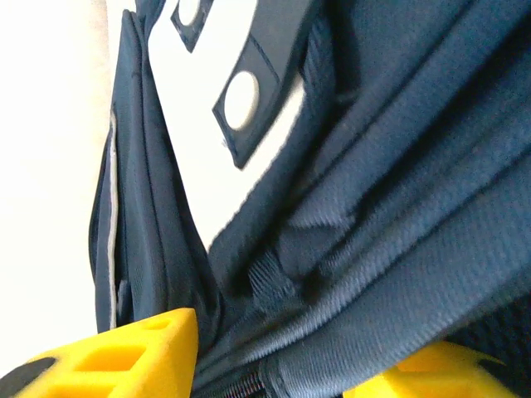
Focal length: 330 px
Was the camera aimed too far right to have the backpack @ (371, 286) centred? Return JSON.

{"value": "no"}

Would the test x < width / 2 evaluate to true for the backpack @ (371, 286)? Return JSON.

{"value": "no"}

